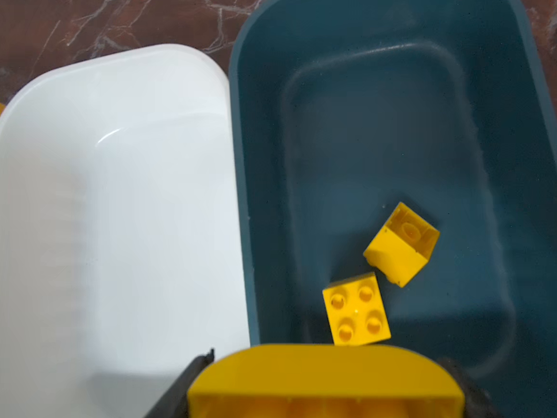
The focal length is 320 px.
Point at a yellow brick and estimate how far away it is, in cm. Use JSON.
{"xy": [358, 323], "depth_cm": 18.0}
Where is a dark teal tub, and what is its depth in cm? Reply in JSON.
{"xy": [390, 96], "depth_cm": 23.6}
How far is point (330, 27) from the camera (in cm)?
21.8
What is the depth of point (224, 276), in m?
0.24
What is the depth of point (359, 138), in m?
0.23
